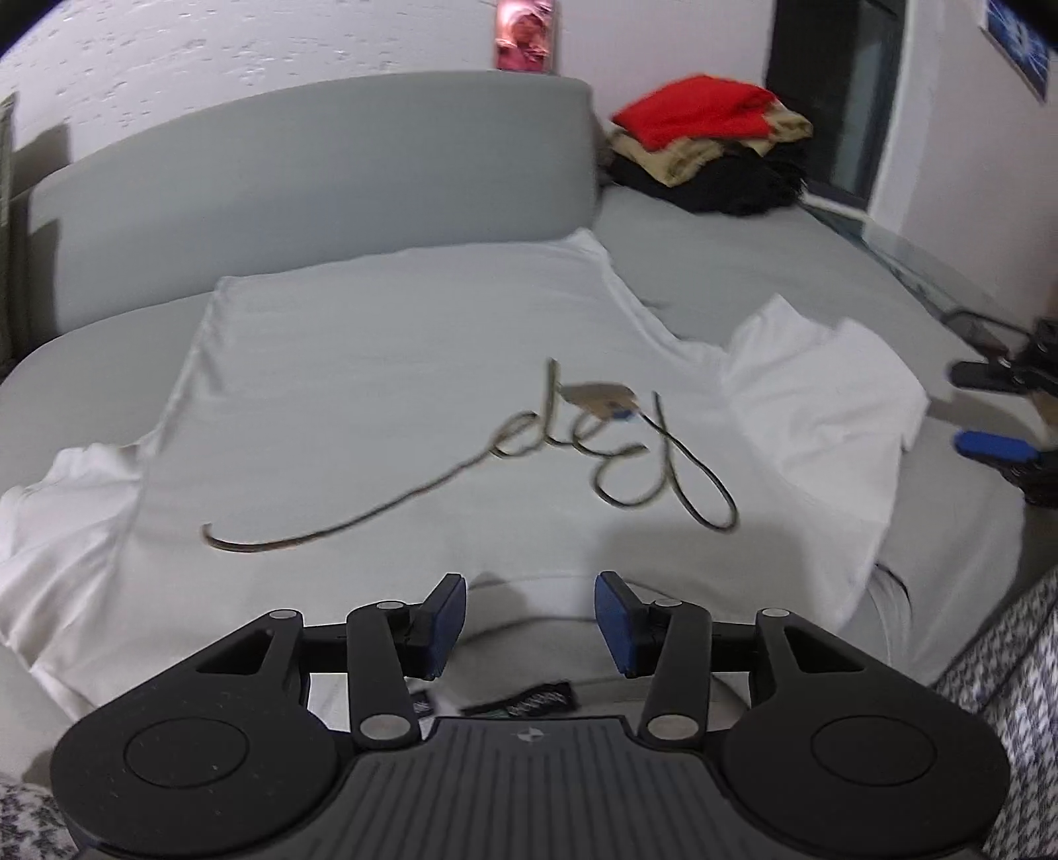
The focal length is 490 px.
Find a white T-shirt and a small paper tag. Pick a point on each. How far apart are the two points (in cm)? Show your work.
White T-shirt: pixel (424, 371), depth ≈ 32.7 cm
Small paper tag: pixel (606, 397), depth ≈ 30.5 cm
Difference in the image plane ≈ 12.2 cm
Depth difference = 32.7 − 30.5 = 2.2 cm
Straight-line distance = √(difference in the image plane² + depth difference²) = √(12.2² + 2.2²) = 12.4 cm
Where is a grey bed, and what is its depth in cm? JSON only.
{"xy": [761, 265], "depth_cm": 39.4}
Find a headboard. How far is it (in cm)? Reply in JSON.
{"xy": [298, 179], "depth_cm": 46.4}
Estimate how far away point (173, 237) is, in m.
0.442
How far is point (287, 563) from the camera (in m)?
0.188
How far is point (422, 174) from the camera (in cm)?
50.0
